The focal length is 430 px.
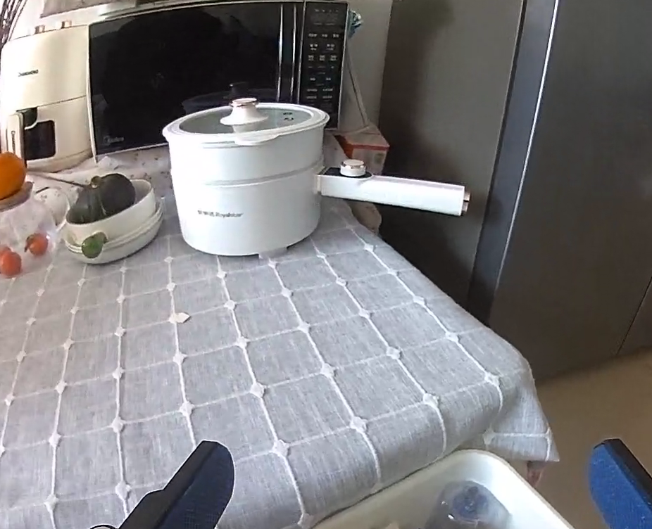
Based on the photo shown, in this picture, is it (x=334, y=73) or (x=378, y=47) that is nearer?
(x=334, y=73)

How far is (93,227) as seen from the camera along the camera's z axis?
559mm

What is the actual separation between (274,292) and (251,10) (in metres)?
0.47

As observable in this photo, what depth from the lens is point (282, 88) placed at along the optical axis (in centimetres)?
70.9

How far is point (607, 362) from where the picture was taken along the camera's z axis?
2.725ft

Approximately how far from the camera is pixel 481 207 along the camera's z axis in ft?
2.08

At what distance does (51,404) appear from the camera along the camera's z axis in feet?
1.20

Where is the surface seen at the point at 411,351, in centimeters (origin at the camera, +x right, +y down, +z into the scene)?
(8.7, 8.9, 43.0)

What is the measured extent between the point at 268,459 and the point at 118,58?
2.151 ft

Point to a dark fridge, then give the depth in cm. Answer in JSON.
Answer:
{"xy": [607, 72], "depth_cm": 46.1}

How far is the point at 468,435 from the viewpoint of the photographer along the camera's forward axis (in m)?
0.37

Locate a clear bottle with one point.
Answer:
[458, 518]

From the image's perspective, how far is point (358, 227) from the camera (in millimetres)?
681

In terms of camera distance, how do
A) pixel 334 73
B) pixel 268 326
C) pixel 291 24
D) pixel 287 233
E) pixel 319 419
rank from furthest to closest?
pixel 334 73 > pixel 291 24 > pixel 287 233 > pixel 268 326 > pixel 319 419

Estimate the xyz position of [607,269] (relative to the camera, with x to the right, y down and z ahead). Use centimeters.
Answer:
(49.0, -0.4, 64.9)

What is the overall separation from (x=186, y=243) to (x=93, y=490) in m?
0.42

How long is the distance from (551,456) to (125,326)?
0.50 meters

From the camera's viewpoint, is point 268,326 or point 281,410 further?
point 268,326

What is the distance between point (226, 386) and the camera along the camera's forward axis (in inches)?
15.58
